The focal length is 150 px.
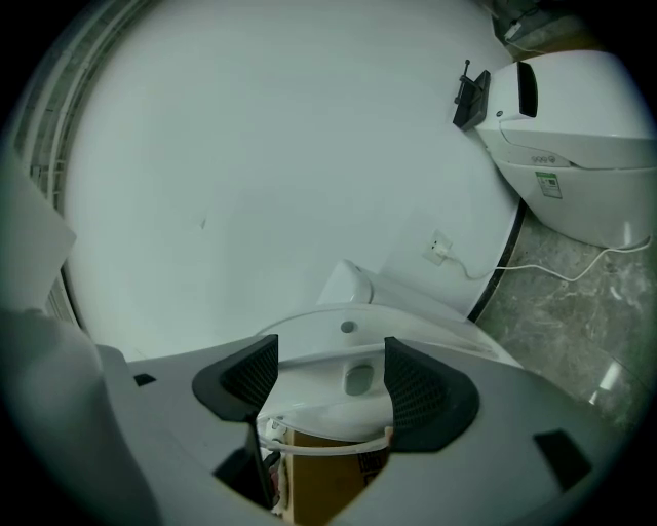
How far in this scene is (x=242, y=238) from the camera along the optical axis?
34.5 cm

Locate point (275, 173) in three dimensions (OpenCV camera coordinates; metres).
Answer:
(-0.121, -0.204, 0.315)

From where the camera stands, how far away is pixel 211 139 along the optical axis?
27.0 centimetres

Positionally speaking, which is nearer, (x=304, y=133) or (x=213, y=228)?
(x=304, y=133)

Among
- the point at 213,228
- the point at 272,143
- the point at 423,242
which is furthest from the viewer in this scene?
the point at 423,242

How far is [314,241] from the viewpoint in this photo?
14.35 inches

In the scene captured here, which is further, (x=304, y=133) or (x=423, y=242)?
(x=423, y=242)

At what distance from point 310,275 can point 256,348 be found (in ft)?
1.037

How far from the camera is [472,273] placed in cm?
43.9

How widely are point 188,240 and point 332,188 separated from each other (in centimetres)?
39.8

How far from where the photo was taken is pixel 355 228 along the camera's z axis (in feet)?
1.203

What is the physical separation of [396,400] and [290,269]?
1.117ft

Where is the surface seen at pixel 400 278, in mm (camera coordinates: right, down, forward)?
(201, 45, 412)

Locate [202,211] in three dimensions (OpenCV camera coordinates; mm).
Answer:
(-316, -129, 317)

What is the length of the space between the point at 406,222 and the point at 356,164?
0.621 ft

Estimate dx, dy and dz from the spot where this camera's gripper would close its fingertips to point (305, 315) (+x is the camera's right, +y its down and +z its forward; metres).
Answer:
(-0.018, 0.003, 0.053)

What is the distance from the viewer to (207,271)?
35.6 centimetres

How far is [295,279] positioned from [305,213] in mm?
164

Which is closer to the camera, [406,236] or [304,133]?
[304,133]

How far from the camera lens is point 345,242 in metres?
0.373

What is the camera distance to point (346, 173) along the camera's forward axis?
331 millimetres

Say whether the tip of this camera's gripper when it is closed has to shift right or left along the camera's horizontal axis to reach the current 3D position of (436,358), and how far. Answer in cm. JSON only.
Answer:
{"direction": "right", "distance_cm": 5.5}

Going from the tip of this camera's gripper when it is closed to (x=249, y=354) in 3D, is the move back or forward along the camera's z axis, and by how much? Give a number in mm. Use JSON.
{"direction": "back", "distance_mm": 46}

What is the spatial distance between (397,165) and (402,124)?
0.122 meters

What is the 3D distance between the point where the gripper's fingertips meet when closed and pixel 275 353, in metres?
0.034

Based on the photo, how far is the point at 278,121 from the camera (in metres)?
0.281

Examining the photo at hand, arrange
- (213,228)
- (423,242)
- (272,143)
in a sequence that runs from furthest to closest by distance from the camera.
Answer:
(423,242) > (213,228) > (272,143)
